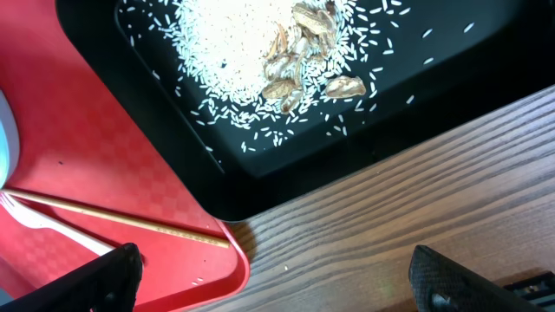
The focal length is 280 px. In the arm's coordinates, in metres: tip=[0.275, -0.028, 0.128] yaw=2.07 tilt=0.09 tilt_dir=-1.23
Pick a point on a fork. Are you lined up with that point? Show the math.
Fork: pixel (35, 220)
Where the gripper would land: (290, 130)
Error right in the picture ≈ -0.262 m
Error up in the picture ≈ -0.108 m
Picture right, in the arm's axes = (cos(yaw), sin(yaw)) = (cos(2.07), sin(2.07)) = (-0.479, 0.878)
Picture up, in the arm's axes = (-sin(yaw), cos(yaw)) = (-0.878, -0.479)
Move = error right × picture right + error up × picture up = -0.262 × (-0.479, 0.878) + (-0.108) × (-0.878, -0.479) = (0.220, -0.178) m
Goal = tip + move = (0.275, -0.028) + (0.220, -0.178) = (0.495, -0.206) m
Distance to move = √(0.220² + (-0.178)²) = 0.283 m
Lined up (within 0.02 m)? 0.283 ≥ 0.02, so no
